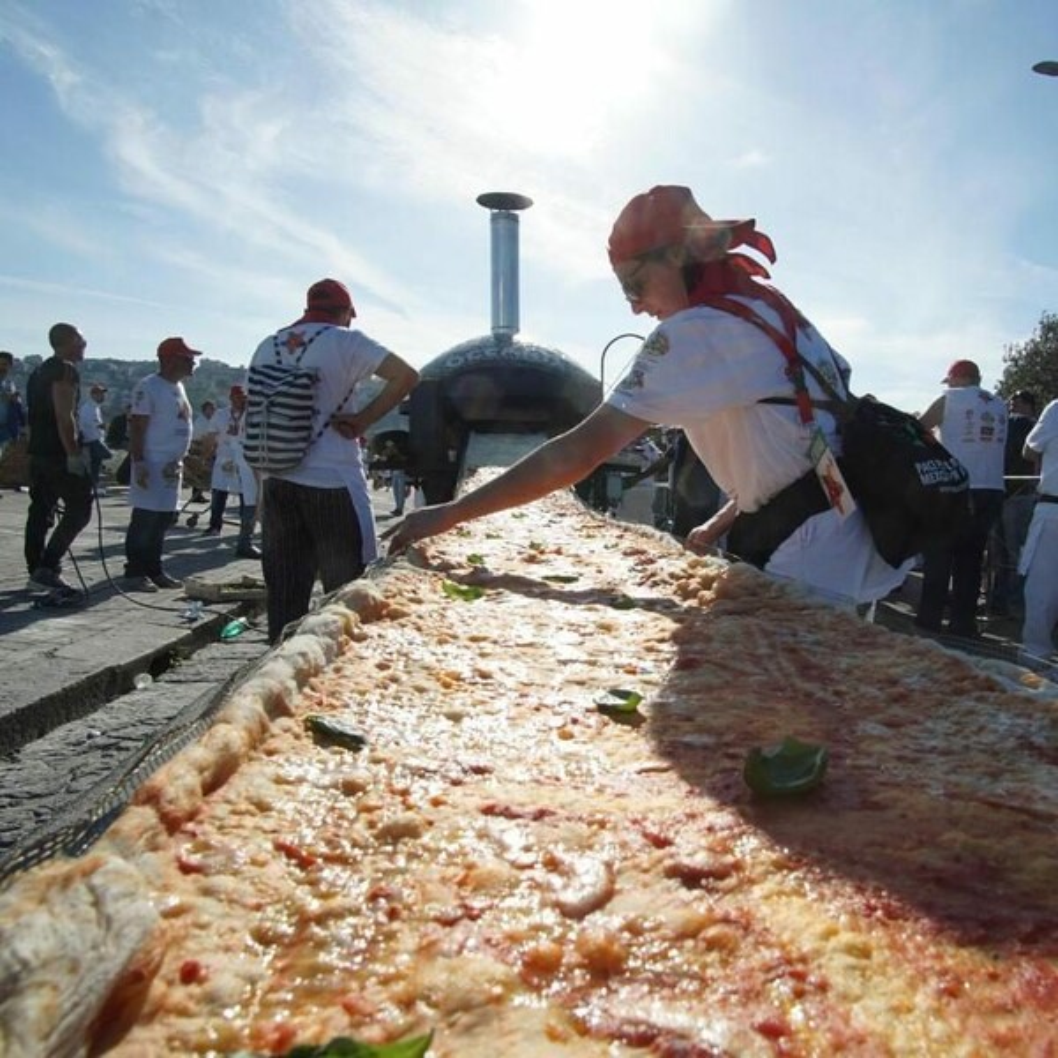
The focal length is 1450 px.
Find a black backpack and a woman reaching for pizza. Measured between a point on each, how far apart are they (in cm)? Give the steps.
Black backpack: at (884, 461), depth ≈ 266.6 cm
Woman reaching for pizza: at (707, 404), depth ≈ 264.4 cm
Gap in the image plane ≈ 34.3 cm
Depth gap = 266.6 − 264.4 = 2.2 cm
Straight-line distance = √(gap in the image plane² + depth gap²) = √(34.3² + 2.2²) = 34.4 cm
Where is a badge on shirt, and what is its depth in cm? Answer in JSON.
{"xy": [829, 475], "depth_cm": 265.0}
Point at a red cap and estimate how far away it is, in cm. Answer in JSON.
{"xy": [678, 228], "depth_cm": 272.4}
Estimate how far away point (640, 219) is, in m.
2.725
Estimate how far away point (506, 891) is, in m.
1.603
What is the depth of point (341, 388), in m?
3.795
